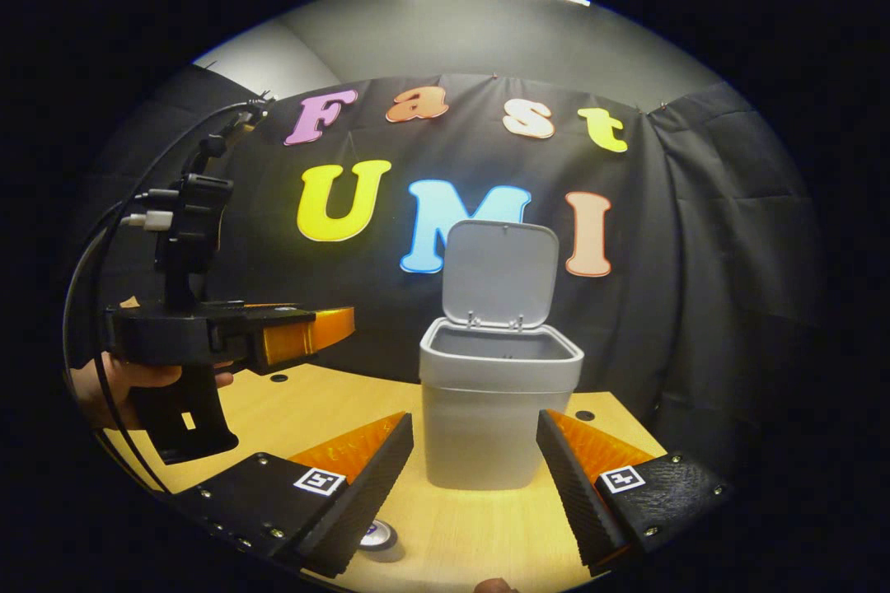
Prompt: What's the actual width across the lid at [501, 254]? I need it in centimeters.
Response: 19.4 cm.

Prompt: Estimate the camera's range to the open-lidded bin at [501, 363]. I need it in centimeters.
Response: 24.6 cm.

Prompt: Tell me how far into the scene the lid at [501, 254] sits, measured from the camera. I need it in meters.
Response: 0.427 m.

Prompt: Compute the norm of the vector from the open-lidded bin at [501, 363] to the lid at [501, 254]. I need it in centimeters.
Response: 24.0 cm.

